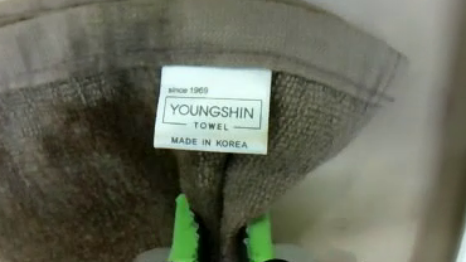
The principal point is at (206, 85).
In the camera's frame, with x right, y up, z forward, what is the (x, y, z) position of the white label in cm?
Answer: (0.2, -0.6, 12.9)
